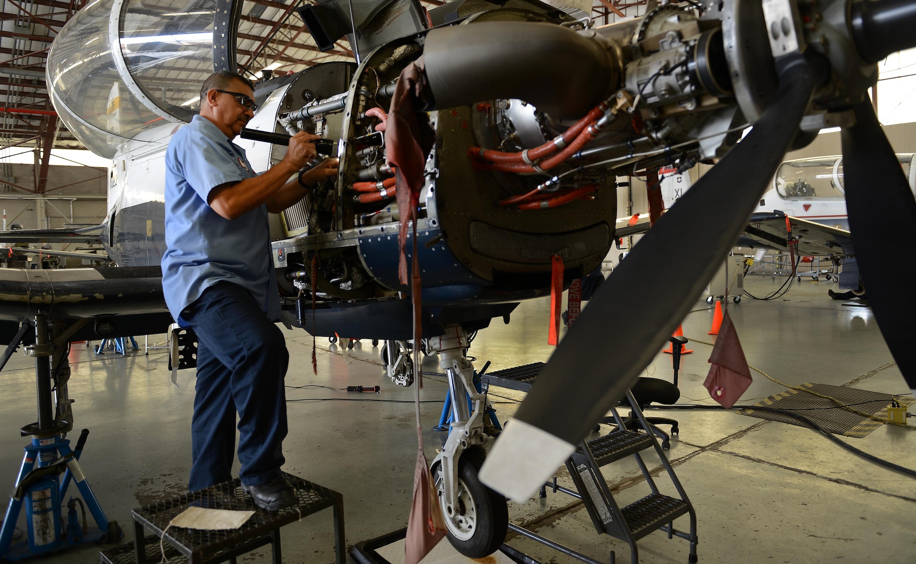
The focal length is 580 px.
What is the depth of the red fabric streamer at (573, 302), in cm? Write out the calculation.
Edges: (573, 280), (572, 325)
True size ≈ 22.1 cm
Size in pixels = sqrt((573 - 572)^2 + (325 - 280)^2) = 45 px
Depth = focal length * true size / size in pixels = 580 * 22.1 / 45 = 284.8 cm
